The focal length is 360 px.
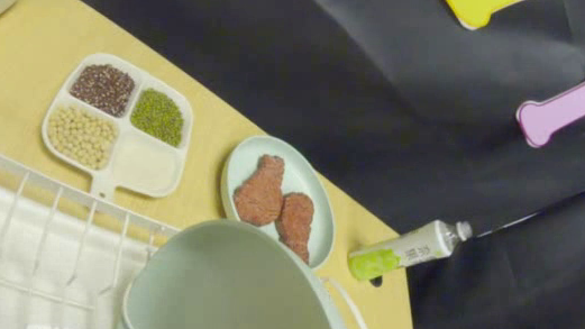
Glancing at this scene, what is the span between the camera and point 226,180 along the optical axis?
43.9cm

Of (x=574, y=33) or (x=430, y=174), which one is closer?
(x=574, y=33)

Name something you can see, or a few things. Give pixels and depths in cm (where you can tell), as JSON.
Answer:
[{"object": "tube", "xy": [408, 248], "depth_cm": 50.1}, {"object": "table", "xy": [0, 82]}]

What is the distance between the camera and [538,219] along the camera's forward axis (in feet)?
2.81

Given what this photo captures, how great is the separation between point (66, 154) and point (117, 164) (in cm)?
6.1

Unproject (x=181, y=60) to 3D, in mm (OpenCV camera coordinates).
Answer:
(-187, -199, 553)

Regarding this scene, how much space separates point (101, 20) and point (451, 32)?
542 mm

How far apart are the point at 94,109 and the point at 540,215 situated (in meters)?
1.08

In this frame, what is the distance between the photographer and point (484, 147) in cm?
71.0

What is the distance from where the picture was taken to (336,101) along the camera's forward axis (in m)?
0.63

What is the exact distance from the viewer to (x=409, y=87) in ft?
1.98

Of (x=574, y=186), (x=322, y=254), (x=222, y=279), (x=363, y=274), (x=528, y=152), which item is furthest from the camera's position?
(x=574, y=186)

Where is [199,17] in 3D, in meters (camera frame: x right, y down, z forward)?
(-0.148, -0.257, 0.492)

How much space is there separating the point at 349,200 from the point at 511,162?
16.03 inches

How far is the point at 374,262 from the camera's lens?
0.54m

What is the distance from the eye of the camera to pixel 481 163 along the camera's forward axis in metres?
0.74

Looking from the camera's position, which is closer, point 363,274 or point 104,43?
point 104,43

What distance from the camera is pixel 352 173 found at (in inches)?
30.57
